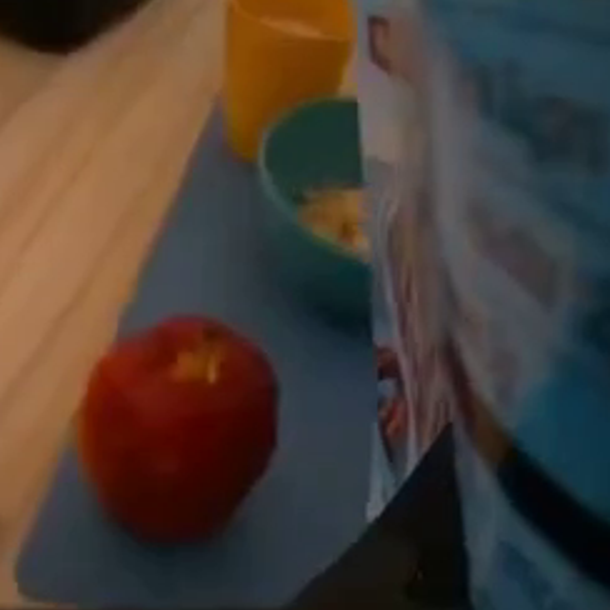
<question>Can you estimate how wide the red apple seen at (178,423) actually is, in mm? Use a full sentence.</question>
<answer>To fit around the red apple seen at (178,423), the fingers should spread 71 millimeters.</answer>
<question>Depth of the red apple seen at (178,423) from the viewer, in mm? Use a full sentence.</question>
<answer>The photo places the red apple seen at (178,423) at a depth of 285 millimeters.</answer>
